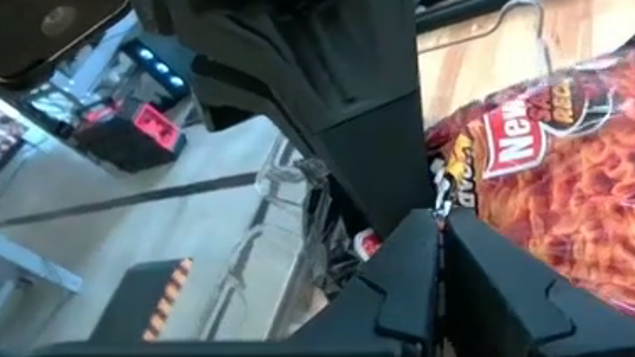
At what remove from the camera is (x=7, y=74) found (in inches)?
6.23

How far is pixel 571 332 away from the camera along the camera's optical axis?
58 mm

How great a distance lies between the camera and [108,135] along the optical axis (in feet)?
9.680

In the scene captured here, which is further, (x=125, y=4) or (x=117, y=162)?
(x=117, y=162)

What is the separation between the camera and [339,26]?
0.139 metres

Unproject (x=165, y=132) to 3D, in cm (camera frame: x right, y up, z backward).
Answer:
(-76.0, 24.2, -288.3)

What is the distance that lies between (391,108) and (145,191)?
117.91 inches

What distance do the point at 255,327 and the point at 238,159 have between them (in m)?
0.932

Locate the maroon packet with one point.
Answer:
(600,191)

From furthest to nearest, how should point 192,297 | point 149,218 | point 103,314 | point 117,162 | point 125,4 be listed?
1. point 117,162
2. point 149,218
3. point 103,314
4. point 192,297
5. point 125,4

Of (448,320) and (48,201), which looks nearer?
(448,320)

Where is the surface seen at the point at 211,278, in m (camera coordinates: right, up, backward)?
(-0.388, -0.371, -2.141)

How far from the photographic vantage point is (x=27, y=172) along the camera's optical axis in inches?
181.56

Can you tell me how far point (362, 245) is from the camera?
14.3cm

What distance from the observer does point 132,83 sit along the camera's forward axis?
3250 millimetres

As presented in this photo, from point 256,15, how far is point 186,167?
9.106ft

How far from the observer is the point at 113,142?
9.764ft

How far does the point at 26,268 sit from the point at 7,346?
394mm
